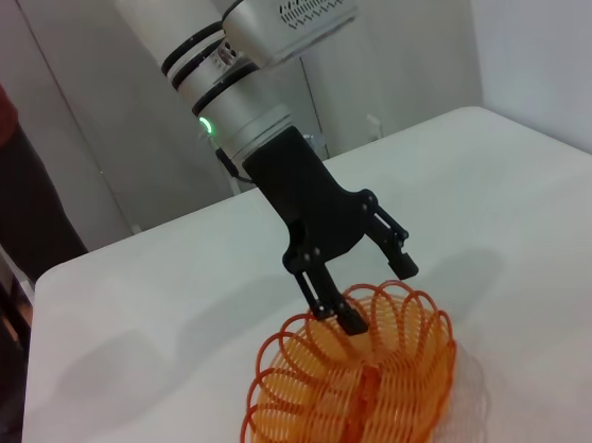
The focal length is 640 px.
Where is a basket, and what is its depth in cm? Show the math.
Pixel: (351, 394)
Edge pixels: (256, 374), (453, 374)
Size in pixels = 453 − 256 = 197 px
Actual size ≈ 13.7 cm
Distance from the camera = focal length × actual size ÷ size in pixels = 640 × 13.7 ÷ 197 = 44.5 cm
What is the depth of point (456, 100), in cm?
129.1
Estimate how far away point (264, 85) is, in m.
0.42
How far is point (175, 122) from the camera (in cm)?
200.7
